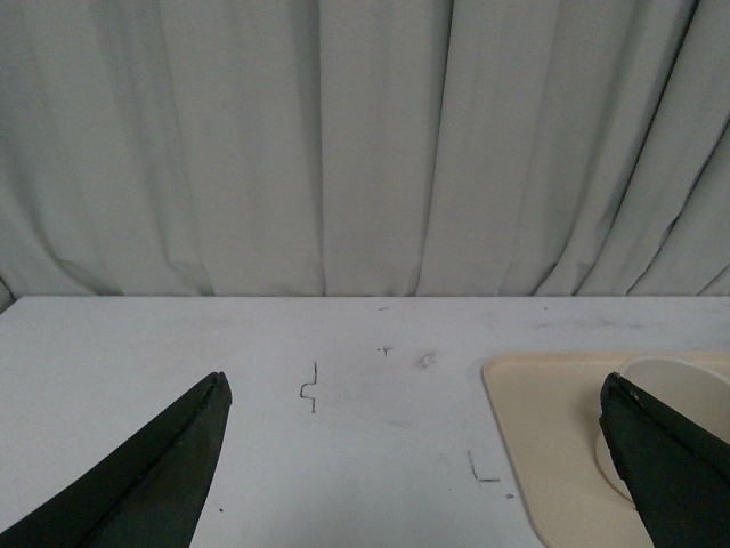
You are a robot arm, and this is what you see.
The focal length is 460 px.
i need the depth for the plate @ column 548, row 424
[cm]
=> ~42.2 cm
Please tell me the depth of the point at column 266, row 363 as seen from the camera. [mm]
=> ~491 mm
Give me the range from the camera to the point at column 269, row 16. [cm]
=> ~40.3 cm
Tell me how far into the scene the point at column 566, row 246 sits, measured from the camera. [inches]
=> ~22.3 in
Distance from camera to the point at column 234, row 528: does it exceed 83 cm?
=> nope
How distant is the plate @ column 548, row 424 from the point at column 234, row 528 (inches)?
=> ~11.3 in
